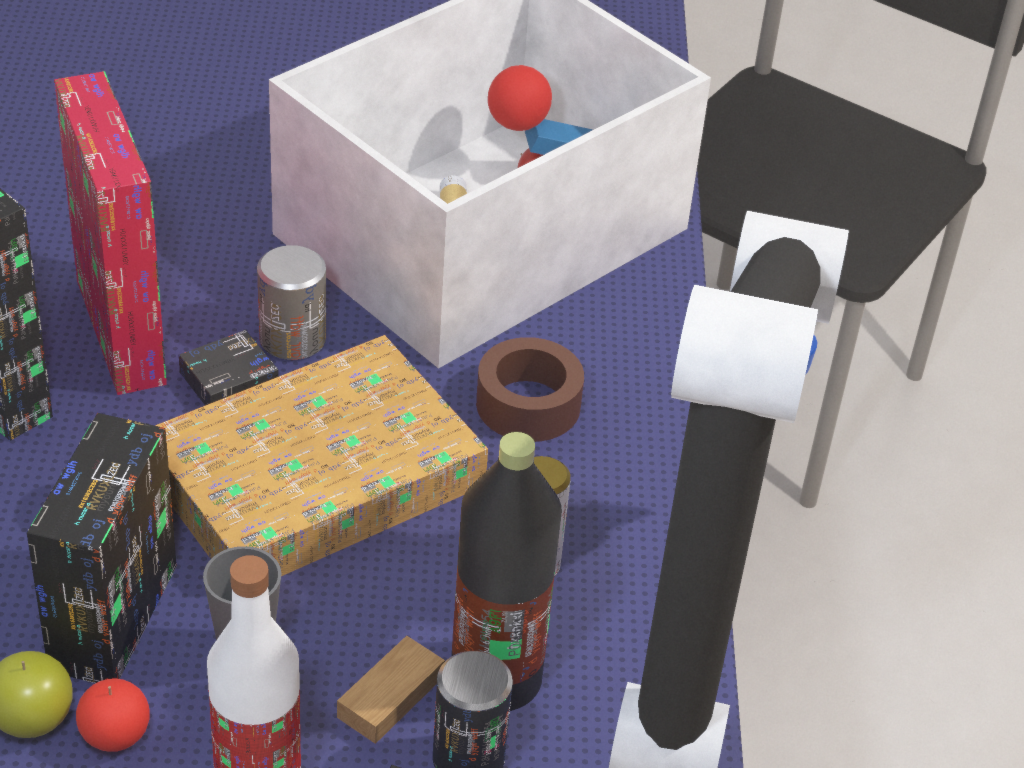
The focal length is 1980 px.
**What's the z-distance of the bottle seen at [254, 680] from the camera? Round it.**
5 ft

**closer to camera: the box seen at [319, 457] or the spot at pixel [817, 24]?**
the box seen at [319, 457]

**How far from the spot at pixel [579, 248] is the bottle seen at [254, 680]? Round it.**
3 ft

**So which is further, the spot at pixel [371, 733] or the spot at pixel [579, 248]?**
the spot at pixel [579, 248]

